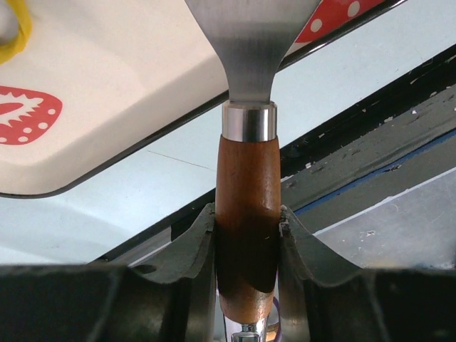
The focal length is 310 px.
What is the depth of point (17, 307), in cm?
3.2
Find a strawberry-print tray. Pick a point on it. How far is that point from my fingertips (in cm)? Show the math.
Where the fingertips would meet: at (251, 211), depth ≈ 14.9 cm
Strawberry-print tray: at (106, 76), depth ≈ 17.7 cm
Ahead = object depth - fingertip depth = 17.7 - 14.9 = 2.8 cm
Right of the fingertips ≈ -8.5 cm
Down from the fingertips ≈ -7.4 cm
Straight-line distance = sqrt(ahead^2 + right^2 + down^2) = sqrt(2.8^2 + (-8.5)^2 + (-7.4)^2) = 11.6 cm
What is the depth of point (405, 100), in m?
0.24
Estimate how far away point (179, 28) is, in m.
0.16
